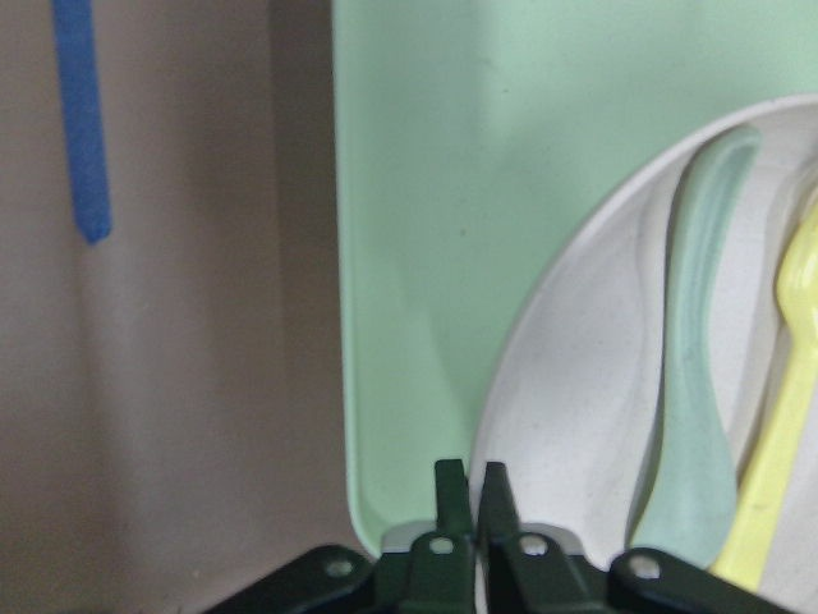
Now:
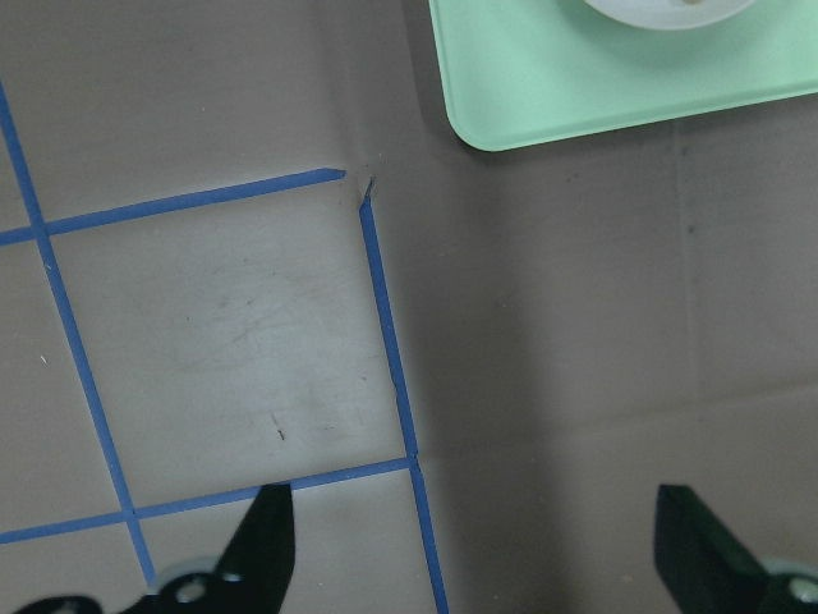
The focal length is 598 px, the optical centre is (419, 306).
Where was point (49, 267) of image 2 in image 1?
out of view
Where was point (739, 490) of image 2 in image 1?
out of view
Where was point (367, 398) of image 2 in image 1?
out of view
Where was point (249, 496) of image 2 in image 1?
out of view
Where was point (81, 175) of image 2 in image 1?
out of view
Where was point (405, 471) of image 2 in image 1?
out of view
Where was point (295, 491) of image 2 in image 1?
out of view
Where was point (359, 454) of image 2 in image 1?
out of view
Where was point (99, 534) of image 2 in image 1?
out of view
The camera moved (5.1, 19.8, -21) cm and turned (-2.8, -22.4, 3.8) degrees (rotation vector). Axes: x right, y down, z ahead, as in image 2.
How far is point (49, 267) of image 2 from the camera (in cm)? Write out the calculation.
Same point in image 1: out of view, so can't triangulate
Depth by eye ≈ 45.1 cm
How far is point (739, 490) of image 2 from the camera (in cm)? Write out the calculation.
Same point in image 1: out of view, so can't triangulate
Depth by eye ≈ 51.5 cm
